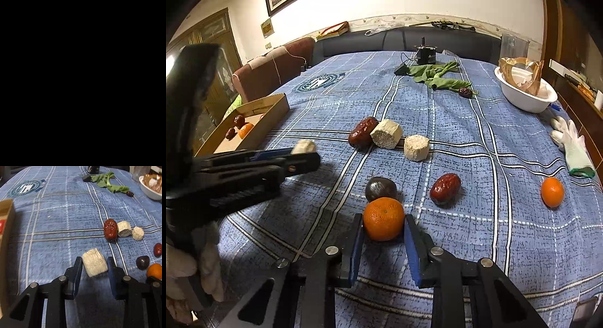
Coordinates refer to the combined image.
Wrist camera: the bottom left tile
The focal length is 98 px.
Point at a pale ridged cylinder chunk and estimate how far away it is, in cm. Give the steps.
Pixel: (94, 264)
Opposite edges: (83, 266), (104, 257)
Size in the image = √((104 - 83)² + (266 - 257)²) = 23 px
Physical size ≈ 2.6 cm
Depth = focal length × physical size / size in the image = 98 × 2.6 / 23 = 11.1 cm
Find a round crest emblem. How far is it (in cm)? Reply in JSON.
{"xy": [27, 186], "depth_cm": 26.2}
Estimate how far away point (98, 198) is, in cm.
25.7
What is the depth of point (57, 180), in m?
0.305
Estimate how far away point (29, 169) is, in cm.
36.7
